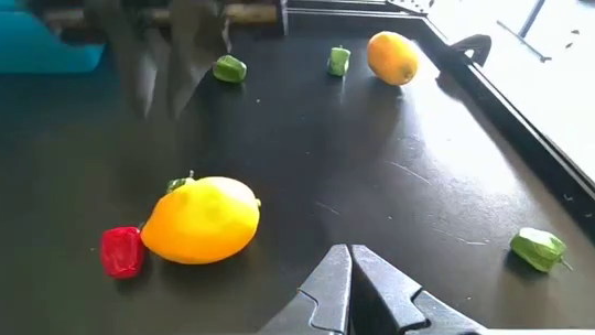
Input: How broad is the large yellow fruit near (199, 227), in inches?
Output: 2.8in.
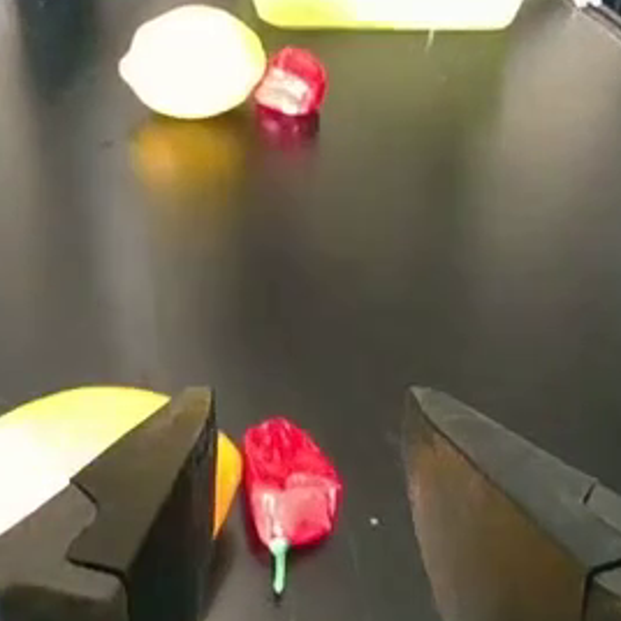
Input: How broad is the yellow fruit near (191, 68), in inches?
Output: 2.5in.
